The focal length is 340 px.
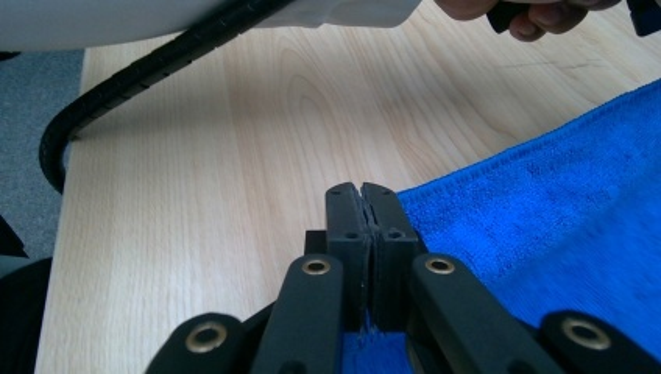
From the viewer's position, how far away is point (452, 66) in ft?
0.850

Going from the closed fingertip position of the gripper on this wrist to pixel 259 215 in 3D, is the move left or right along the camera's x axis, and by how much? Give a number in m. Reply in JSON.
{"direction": "left", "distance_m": 0.043}

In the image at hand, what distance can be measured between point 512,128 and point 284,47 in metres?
0.168

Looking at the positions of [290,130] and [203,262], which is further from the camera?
[290,130]

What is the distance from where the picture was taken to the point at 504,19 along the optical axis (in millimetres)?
178

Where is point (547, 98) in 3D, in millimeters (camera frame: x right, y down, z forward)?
(163, -66, 252)

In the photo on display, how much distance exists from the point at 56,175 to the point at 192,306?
0.369 ft

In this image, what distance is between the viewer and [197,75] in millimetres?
216

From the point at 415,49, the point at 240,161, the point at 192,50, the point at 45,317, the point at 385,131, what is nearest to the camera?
the point at 45,317

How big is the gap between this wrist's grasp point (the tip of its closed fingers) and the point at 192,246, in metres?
0.084

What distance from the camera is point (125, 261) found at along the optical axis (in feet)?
0.476

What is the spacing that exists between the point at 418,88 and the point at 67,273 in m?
0.224

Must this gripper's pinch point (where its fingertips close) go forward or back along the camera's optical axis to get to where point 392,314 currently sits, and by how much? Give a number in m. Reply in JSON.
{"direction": "back", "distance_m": 0.035}

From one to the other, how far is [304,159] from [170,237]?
0.257 feet

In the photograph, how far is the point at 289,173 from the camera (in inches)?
7.17

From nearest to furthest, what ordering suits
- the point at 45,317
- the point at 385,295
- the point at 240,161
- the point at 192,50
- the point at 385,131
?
the point at 385,295 < the point at 45,317 < the point at 192,50 < the point at 240,161 < the point at 385,131

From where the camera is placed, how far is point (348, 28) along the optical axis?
269mm

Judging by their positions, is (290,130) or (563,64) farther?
(563,64)

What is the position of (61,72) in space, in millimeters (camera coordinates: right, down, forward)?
(-845, -360, 1059)

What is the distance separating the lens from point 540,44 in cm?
29.6

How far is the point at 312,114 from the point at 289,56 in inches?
2.29

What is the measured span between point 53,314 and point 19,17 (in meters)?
0.123

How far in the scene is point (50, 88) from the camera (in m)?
1.016

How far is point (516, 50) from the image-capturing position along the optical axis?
28.4 cm

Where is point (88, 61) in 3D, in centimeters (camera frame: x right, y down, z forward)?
(-15.1, -7.8, 21.0)

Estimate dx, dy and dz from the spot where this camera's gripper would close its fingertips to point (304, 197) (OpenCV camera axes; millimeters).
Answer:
(-22, -1, 63)
